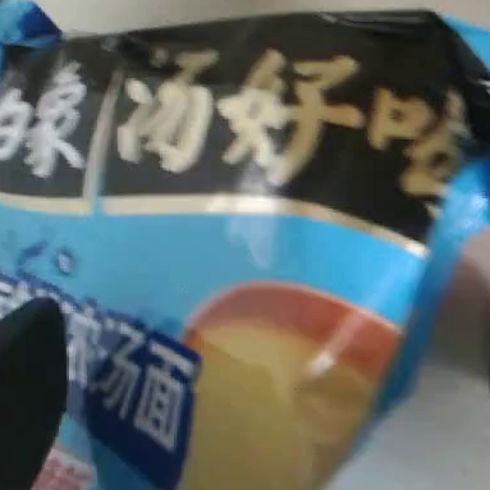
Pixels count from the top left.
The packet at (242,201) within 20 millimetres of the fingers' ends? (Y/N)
N
